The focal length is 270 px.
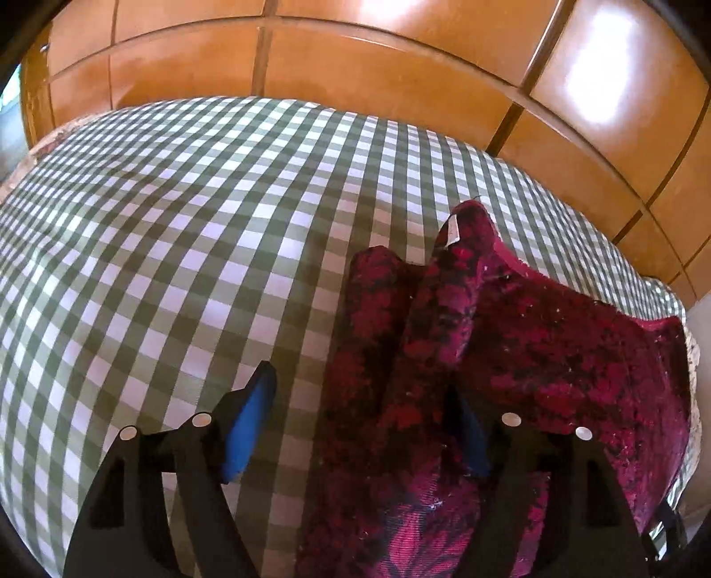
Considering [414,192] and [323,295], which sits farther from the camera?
[414,192]

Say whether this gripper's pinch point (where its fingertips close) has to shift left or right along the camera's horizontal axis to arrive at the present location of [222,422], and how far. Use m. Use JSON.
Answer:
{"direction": "left", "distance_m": 0.041}

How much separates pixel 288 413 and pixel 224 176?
0.585ft

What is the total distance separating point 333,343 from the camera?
0.425ft

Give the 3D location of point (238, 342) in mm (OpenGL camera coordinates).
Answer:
(-55, -21, -117)

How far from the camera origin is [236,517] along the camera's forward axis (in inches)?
2.90

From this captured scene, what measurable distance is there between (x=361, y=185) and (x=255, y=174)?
85mm

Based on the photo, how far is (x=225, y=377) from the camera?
0.350ft

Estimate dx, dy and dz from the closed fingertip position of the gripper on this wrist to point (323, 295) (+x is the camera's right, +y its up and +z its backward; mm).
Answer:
(-18, 35, -12)

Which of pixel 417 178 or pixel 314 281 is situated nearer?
pixel 314 281

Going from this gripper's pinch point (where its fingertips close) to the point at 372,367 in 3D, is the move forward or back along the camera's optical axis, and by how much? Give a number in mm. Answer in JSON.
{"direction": "back", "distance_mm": 23}

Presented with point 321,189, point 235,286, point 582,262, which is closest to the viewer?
point 235,286

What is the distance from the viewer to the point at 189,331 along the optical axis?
11.3cm

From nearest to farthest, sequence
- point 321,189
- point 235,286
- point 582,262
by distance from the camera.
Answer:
point 235,286 < point 321,189 < point 582,262

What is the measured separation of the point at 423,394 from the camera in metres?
0.088

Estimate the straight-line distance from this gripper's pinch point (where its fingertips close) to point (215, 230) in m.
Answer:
0.118

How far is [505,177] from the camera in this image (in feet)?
0.971

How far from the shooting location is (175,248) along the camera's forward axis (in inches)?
5.35

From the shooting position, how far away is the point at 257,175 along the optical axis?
0.621 feet

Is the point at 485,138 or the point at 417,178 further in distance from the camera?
the point at 485,138

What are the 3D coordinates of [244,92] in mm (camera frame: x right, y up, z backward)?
(-172, 310, -306)

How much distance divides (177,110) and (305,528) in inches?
16.88

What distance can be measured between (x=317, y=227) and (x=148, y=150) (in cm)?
21.4

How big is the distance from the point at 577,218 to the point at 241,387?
48.3 centimetres

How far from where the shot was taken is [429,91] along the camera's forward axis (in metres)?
0.283

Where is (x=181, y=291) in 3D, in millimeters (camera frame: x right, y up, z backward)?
(-93, 3, -123)

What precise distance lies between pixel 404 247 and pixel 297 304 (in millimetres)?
83
